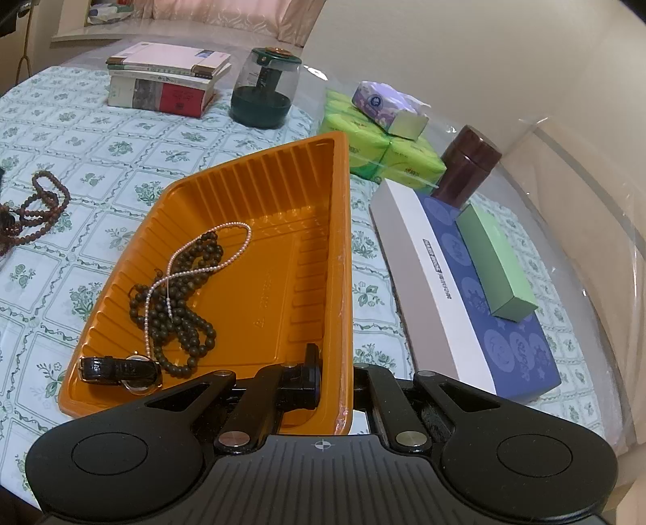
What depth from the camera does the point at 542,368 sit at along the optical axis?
33.8cm

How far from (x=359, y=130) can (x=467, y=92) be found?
110.6cm

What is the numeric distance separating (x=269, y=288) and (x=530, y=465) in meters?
0.217

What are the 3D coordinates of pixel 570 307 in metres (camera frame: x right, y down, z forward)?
(0.718, 0.081, 0.653)

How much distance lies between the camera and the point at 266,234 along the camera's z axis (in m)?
0.285

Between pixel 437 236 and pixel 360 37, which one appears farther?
pixel 360 37

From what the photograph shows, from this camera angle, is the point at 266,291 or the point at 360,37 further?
the point at 360,37

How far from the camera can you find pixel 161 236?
266 millimetres

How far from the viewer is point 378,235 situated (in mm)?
435

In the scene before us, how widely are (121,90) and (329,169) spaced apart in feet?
1.643

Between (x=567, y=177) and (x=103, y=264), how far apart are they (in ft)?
5.171

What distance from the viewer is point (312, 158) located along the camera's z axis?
0.263 meters

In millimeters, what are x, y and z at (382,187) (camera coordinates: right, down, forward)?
(93, -143, 449)

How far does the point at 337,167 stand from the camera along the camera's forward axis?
0.203 metres

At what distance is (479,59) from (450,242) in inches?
48.92

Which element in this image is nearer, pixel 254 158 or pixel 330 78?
pixel 254 158

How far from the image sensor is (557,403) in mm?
397

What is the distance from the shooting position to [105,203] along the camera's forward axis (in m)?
0.290

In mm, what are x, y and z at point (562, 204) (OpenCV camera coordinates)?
(1052, -330, 981)

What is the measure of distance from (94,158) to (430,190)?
23.46 inches

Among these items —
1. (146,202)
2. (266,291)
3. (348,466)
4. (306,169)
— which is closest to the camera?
(348,466)

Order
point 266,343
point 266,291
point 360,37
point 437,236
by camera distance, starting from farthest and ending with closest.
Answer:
1. point 360,37
2. point 437,236
3. point 266,291
4. point 266,343

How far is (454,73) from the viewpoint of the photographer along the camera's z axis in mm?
1063
